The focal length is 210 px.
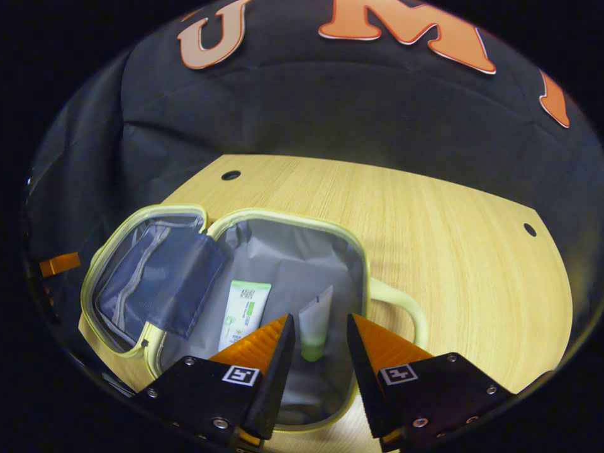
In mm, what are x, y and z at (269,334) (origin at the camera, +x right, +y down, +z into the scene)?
(-22, 77, 111)

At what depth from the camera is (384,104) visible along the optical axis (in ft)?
1.078

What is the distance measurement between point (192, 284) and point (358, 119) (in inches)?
18.39

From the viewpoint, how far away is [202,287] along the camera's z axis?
0.223 metres

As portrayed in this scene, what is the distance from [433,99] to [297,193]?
383 mm

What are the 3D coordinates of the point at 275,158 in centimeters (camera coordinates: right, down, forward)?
(-7.8, -21.9, 54.3)

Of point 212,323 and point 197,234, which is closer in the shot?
point 212,323

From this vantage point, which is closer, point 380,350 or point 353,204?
point 380,350

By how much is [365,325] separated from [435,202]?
39.5 centimetres

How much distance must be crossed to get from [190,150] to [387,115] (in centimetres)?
61.2

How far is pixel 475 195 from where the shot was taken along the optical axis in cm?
40.0

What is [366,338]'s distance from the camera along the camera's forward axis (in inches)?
3.87

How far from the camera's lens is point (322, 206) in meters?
0.388

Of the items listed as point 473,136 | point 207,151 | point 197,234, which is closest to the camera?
point 197,234

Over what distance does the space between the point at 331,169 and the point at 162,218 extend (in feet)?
1.309

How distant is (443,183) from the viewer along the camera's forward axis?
0.434 m

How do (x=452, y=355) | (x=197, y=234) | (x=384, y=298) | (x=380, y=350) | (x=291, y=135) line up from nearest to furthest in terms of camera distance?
(x=452, y=355), (x=380, y=350), (x=384, y=298), (x=197, y=234), (x=291, y=135)

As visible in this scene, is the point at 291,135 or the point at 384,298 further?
the point at 291,135

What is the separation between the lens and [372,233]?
1.095ft

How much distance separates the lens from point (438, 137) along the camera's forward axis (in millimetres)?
341

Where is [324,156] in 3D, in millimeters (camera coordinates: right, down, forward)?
(57, -213, 510)

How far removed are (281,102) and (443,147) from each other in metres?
0.401

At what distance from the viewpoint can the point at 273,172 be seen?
48.7cm
